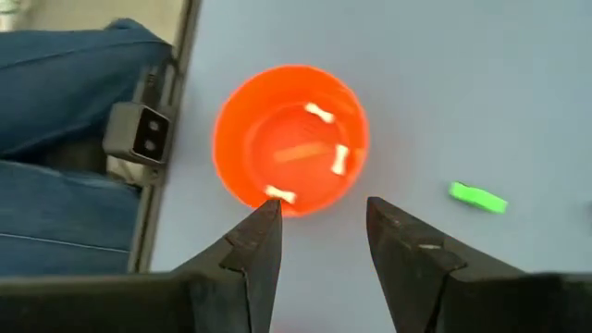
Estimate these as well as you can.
Question: Moving forward 400 mm along where it's aimed, does the hand stay short of the small white bone @ (311, 107)?
Answer: nope

Question: Report the distance the orange bowl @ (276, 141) lies ahead of the fingertips along the gripper's heading. A rough figure will do.
Answer: 165 mm

Question: Is the orange bowl on the gripper's right or left side?
Answer: left

